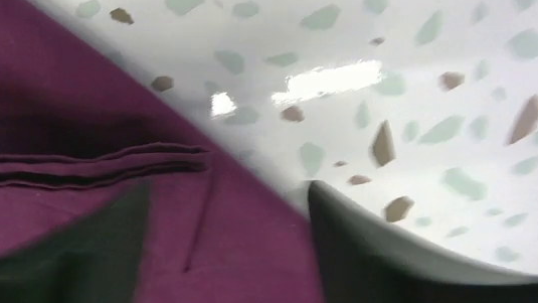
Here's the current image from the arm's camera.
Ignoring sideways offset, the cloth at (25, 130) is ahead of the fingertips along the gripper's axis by 4.1 centimeters.
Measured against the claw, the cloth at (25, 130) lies left.
